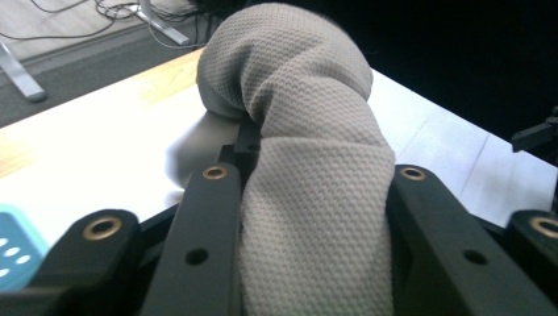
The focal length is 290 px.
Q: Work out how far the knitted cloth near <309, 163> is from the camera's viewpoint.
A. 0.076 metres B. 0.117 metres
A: A
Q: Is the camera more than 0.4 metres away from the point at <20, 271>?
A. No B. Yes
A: A
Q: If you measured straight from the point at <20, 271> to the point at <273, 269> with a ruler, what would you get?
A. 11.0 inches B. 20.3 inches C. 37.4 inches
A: A
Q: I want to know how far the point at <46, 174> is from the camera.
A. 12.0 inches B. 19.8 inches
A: A
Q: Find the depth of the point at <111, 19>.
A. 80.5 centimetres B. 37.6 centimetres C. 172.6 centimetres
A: C
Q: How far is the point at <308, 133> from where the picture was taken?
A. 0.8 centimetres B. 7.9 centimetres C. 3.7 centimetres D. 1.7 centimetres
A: B
